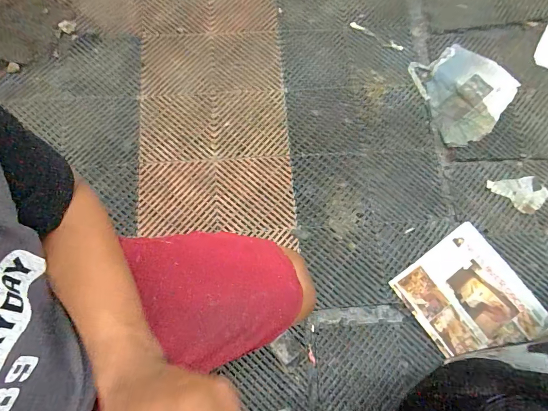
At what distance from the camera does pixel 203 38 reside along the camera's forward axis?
100.6cm

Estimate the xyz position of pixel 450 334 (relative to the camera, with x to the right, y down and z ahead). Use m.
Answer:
(0.417, 0.307, 0.808)

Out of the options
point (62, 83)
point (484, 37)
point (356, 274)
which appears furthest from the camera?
point (484, 37)

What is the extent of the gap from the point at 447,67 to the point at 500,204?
1.363ft

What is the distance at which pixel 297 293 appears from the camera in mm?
484

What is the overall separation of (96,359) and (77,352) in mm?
151

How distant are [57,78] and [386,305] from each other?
106.8 cm

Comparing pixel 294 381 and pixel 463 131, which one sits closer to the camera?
pixel 294 381

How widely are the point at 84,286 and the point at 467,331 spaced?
2.738 feet

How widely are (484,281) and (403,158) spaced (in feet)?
1.204

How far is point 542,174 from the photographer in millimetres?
942

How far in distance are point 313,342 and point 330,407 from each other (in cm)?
14.1

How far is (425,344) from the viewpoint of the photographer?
803 mm

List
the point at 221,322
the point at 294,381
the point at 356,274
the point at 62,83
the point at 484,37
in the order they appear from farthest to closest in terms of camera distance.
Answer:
1. the point at 484,37
2. the point at 62,83
3. the point at 356,274
4. the point at 294,381
5. the point at 221,322

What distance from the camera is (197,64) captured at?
0.977 m

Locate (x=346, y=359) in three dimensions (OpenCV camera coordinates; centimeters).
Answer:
(16.8, 36.2, 79.1)

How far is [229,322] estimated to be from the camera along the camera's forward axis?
462 millimetres

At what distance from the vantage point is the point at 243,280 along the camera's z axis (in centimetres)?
48.3

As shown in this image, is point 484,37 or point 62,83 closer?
point 62,83

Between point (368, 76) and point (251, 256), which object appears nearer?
point (251, 256)

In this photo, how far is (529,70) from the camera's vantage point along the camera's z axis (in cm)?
101.1

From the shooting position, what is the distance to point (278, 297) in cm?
47.8

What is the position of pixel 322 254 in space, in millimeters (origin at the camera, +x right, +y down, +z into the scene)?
(118, 125, 849)
